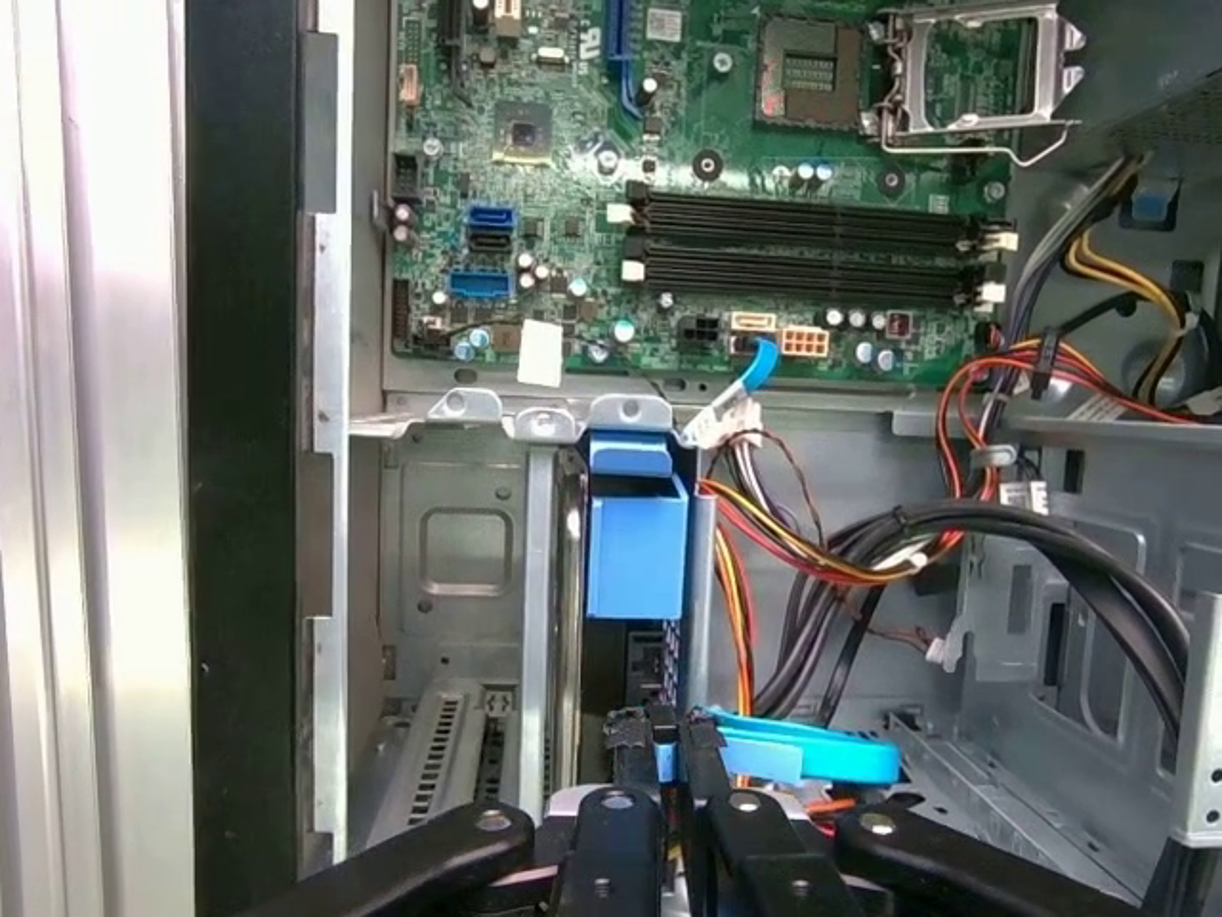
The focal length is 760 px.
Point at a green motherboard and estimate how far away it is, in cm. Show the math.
Pixel: (652, 176)
Edges: (389, 178), (1004, 196)
Size in the image = √((1004 - 389)² + (196 - 178)²) = 615 px
True size ≈ 24.5 cm
Distance from the camera = focal length · true size / size in the image = 760 · 24.5 / 615 = 30.3 cm
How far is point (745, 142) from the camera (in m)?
0.30
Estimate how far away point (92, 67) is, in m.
0.29
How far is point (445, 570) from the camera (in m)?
0.32
